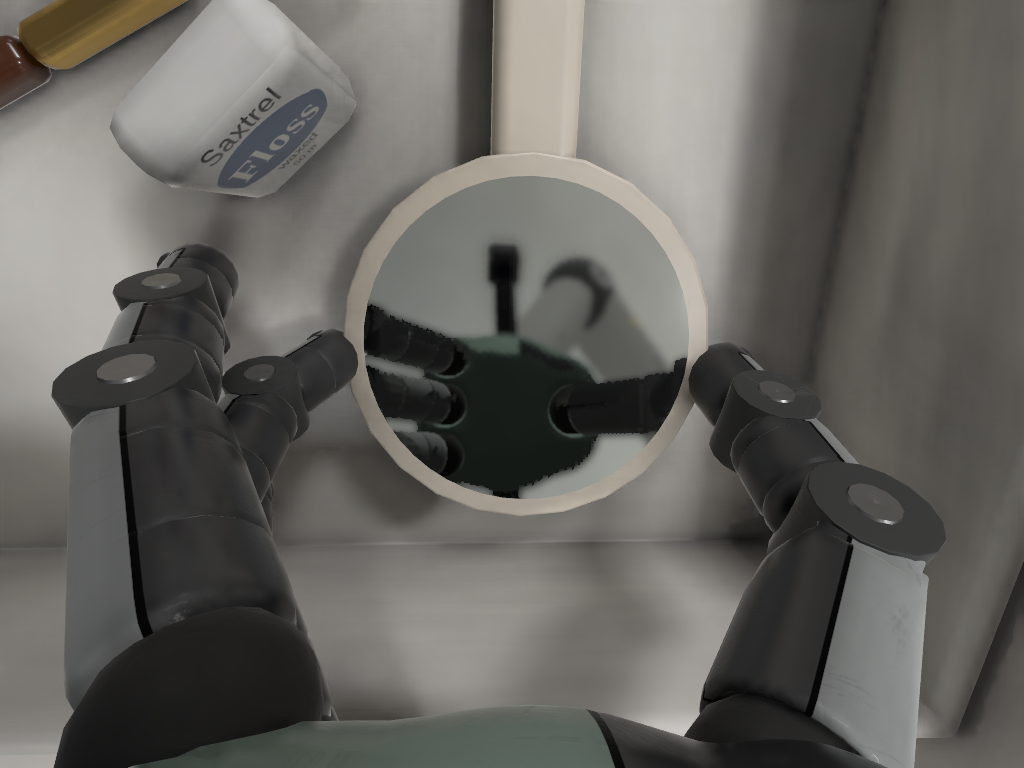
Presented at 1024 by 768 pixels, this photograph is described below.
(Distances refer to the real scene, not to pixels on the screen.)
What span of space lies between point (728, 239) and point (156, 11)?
0.568 ft

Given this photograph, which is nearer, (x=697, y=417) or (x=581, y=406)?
(x=581, y=406)

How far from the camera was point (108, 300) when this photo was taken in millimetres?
155

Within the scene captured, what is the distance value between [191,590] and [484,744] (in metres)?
0.029

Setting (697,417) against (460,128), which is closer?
(460,128)

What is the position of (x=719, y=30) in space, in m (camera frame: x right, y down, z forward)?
(0.058, -0.099, 0.134)

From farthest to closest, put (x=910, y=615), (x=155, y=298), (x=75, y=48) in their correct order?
(x=75, y=48)
(x=155, y=298)
(x=910, y=615)

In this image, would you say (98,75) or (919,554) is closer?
(919,554)

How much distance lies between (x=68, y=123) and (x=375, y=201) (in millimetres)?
90

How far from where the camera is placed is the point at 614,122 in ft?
0.463

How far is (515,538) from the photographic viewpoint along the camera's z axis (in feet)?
0.609

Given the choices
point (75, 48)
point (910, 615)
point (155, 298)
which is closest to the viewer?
point (910, 615)

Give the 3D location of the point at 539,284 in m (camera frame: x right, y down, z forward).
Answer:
(0.007, -0.026, 0.125)

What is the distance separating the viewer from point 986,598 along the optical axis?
10.8 centimetres

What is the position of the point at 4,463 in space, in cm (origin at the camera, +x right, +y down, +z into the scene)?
(-18.3, 2.9, 17.3)

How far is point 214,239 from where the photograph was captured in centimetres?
15.0

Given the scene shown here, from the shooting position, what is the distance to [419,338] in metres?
0.128

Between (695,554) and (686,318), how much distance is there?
0.322 feet

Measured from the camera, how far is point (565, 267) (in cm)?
12.5

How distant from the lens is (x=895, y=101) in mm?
129

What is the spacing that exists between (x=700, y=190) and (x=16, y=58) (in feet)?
0.627

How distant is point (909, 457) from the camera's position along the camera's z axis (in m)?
0.126

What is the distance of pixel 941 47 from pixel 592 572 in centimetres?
17.5
